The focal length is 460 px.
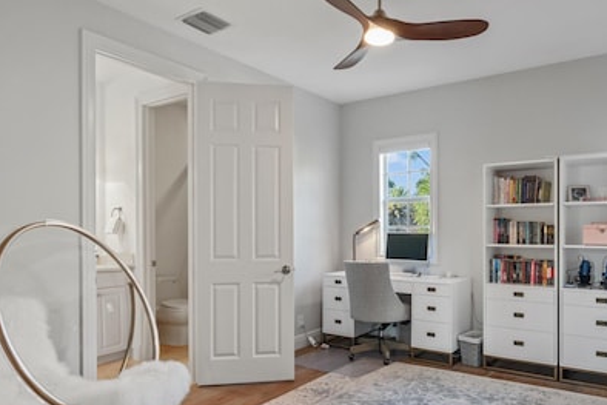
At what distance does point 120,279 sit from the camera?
4496 mm

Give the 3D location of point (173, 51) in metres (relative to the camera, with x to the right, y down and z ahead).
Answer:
(-0.93, -1.10, 3.67)

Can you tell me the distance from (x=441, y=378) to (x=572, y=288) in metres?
1.24

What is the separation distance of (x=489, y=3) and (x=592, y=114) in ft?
4.93

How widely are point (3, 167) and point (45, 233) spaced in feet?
1.36

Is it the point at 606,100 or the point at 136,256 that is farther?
the point at 136,256

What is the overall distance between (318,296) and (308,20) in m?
2.77

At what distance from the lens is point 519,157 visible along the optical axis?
400cm

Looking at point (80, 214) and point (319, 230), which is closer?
point (80, 214)

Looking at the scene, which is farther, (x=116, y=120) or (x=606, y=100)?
(x=116, y=120)

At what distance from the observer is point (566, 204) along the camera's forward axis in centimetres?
340

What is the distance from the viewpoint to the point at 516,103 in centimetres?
404

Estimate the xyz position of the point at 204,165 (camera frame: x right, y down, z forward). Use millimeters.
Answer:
(-733, -271, 3706)

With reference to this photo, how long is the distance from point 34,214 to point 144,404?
1425 millimetres

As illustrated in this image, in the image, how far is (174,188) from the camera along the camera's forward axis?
16.4ft

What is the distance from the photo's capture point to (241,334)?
3.64 m

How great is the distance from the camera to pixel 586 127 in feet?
11.9

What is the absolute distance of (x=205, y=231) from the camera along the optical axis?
3675 millimetres

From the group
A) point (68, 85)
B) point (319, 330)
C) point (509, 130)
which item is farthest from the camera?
point (319, 330)

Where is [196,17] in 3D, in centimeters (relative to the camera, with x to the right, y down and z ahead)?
(-70, -125, 337)

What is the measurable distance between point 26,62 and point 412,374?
10.9ft

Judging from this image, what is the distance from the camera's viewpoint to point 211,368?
141 inches

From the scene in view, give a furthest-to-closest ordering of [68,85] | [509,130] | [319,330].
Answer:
[319,330]
[509,130]
[68,85]
